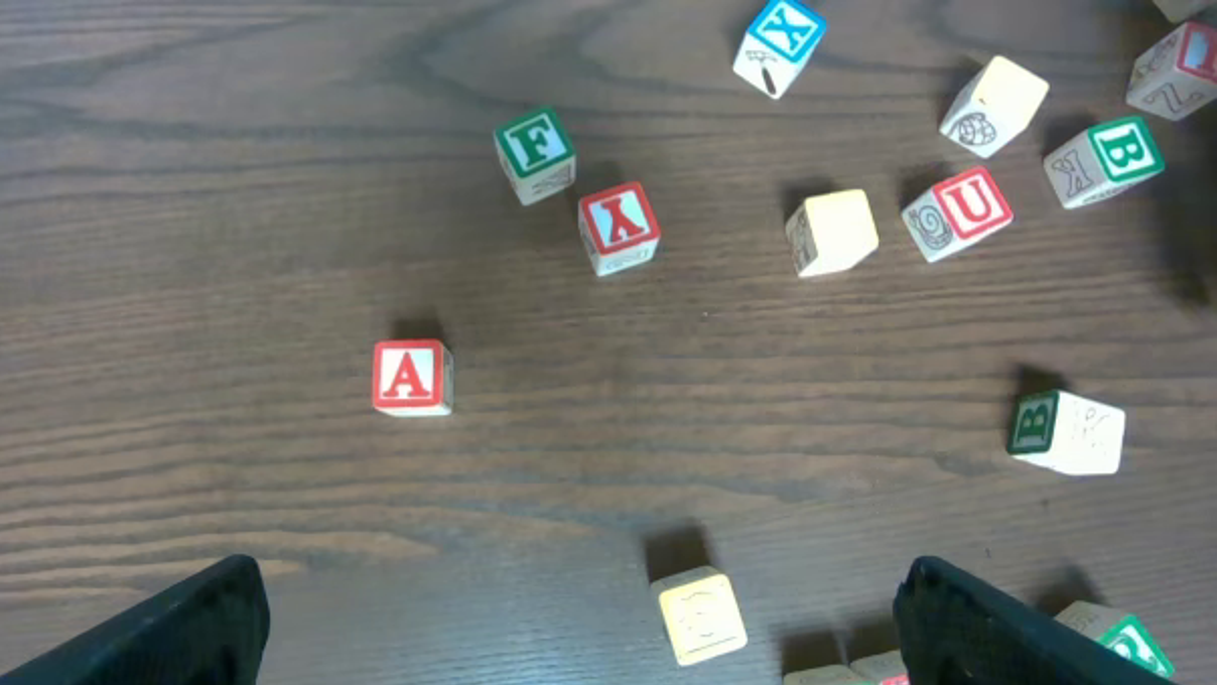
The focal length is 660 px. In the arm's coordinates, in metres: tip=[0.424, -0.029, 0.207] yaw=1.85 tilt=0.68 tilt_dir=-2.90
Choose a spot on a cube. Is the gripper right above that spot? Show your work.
Cube: at (408, 377)
Going straight down, the gripper lands at: (560, 537)
Offset right in the picture ≈ -0.068 m
Offset up in the picture ≈ 0.068 m
Picture right, in the arm's axes = (cos(yaw), sin(yaw)) = (cos(1.85), sin(1.85)) = (-0.276, 0.961)
Picture up, in the arm's axes = (-sin(yaw), cos(yaw)) = (-0.961, -0.276)
Move = offset right * picture right + offset up * picture up = -0.068 * (-0.276, 0.961) + 0.068 * (-0.961, -0.276) = (-0.047, -0.084) m
Target = tip + move = (0.424, -0.029) + (-0.047, -0.084) = (0.377, -0.113) m
Distance to move = sqrt((-0.047)^2 + (-0.084)^2) = 0.096 m
Lined up (within 0.02 m)? 0.096 >= 0.02, so no
